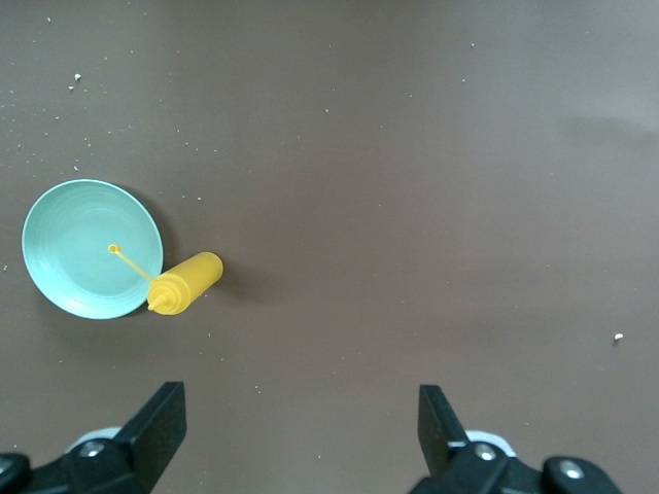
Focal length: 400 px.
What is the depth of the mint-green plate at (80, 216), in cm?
58.8
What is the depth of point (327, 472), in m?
0.629
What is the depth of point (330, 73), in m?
0.529
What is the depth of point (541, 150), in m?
0.540
